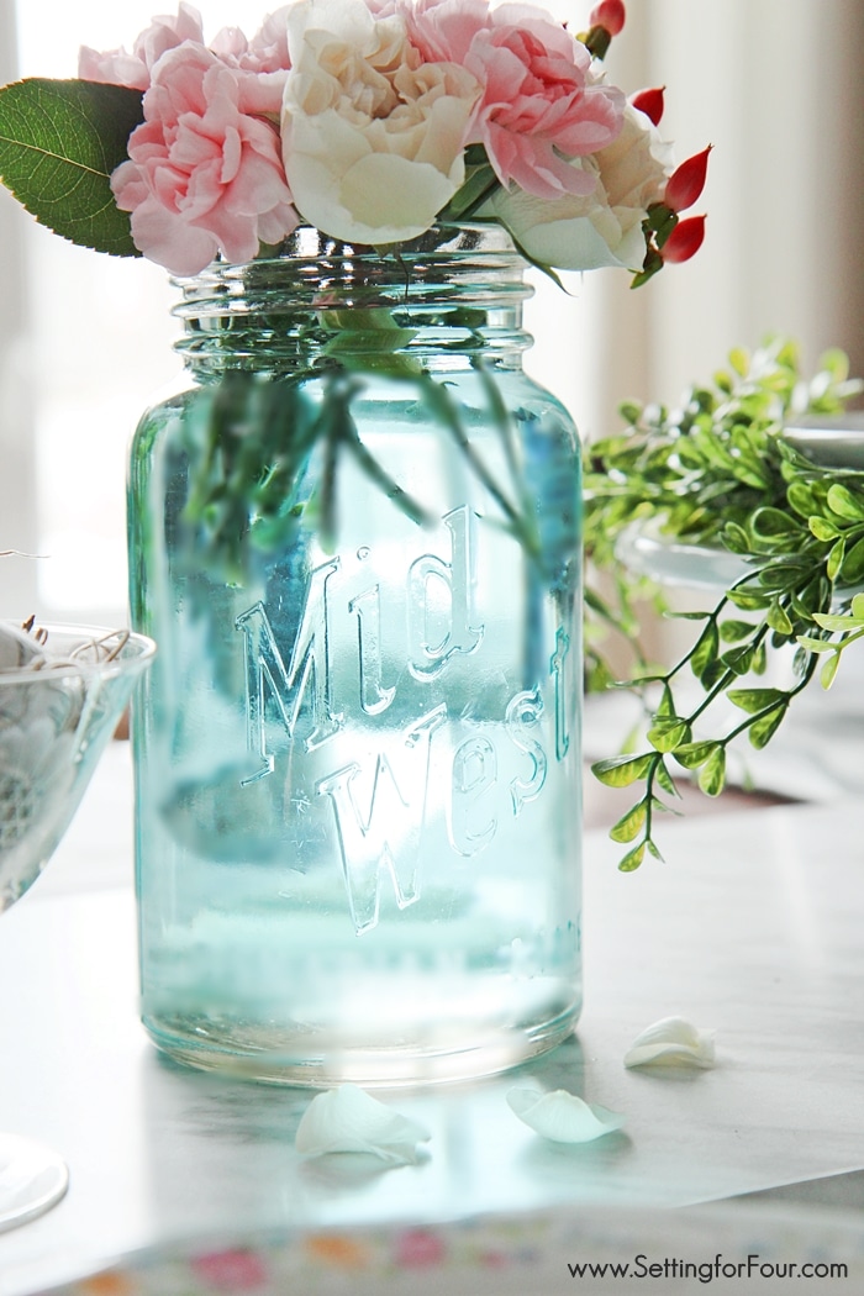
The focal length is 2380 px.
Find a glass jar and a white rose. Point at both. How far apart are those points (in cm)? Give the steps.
Glass jar: pixel (357, 673), depth ≈ 53.6 cm
White rose: pixel (596, 210), depth ≈ 51.6 cm
Gap across the image ≈ 11.4 cm
Depth gap = 53.6 - 51.6 = 2.0 cm
Distance = √(gap across the image² + depth gap²) = √(11.4² + 2.0²) = 11.6 cm
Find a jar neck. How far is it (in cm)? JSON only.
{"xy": [359, 305], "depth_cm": 52.0}
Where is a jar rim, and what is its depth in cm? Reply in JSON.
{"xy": [394, 256], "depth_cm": 51.7}
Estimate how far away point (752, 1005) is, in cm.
60.8
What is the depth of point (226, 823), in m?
0.542
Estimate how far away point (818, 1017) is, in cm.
59.8
